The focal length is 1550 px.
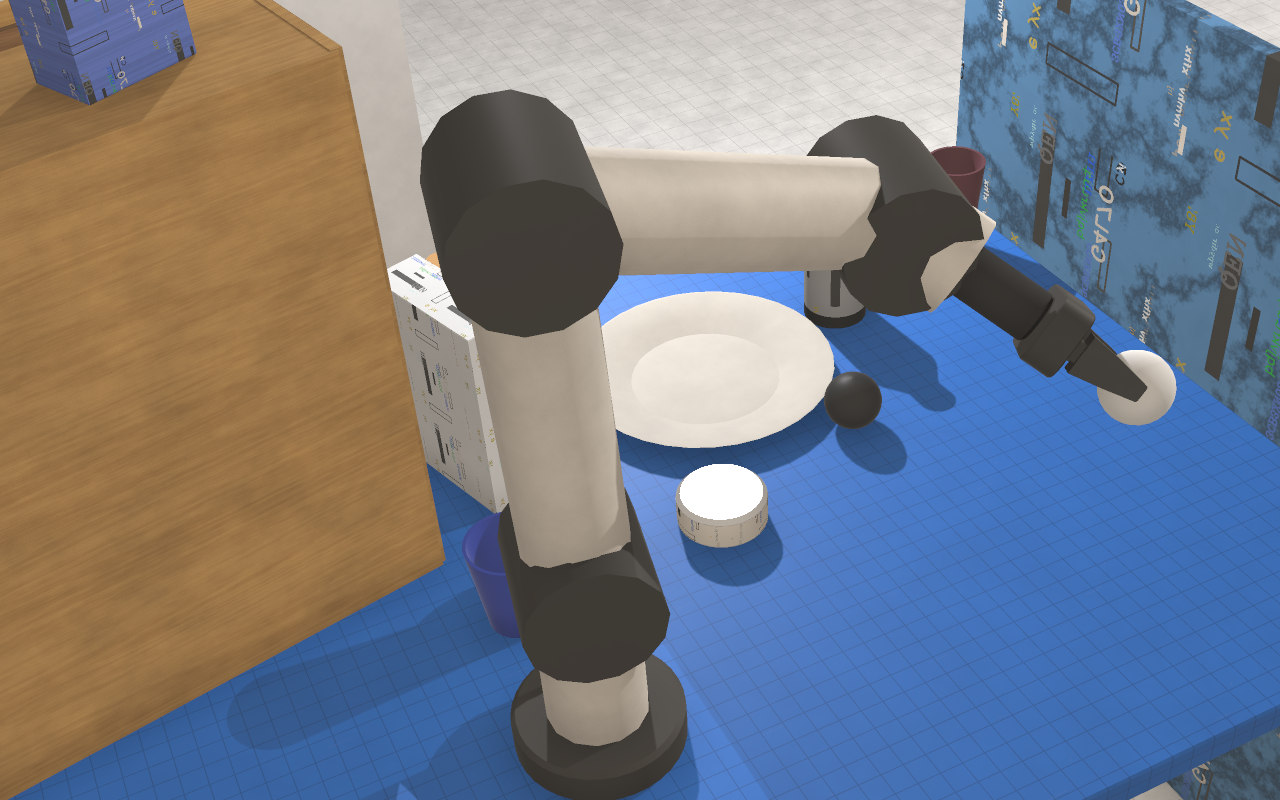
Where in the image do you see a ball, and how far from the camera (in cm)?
[853,400], 150.3 cm

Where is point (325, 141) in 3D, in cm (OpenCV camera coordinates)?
(-23.1, -19.0, 114.0)

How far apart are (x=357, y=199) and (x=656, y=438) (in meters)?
0.453

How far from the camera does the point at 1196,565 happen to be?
136.3 centimetres

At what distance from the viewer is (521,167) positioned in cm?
88.9

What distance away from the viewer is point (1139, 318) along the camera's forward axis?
1727mm

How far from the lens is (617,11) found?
3924 mm

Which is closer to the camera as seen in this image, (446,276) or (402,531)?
(446,276)

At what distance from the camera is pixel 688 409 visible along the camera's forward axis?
1576 millimetres

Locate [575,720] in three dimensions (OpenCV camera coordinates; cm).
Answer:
(-5.0, 24.6, 119.2)

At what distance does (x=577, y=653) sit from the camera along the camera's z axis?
111.4cm

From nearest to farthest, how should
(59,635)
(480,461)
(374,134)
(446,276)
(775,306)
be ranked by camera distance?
(446,276) < (59,635) < (480,461) < (775,306) < (374,134)

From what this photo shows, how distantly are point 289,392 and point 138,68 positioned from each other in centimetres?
27.6

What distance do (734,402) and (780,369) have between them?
71mm

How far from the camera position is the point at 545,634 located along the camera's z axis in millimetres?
1095

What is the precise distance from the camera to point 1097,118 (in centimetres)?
168.2

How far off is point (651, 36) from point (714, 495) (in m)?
2.566

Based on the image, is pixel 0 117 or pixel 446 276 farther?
pixel 0 117
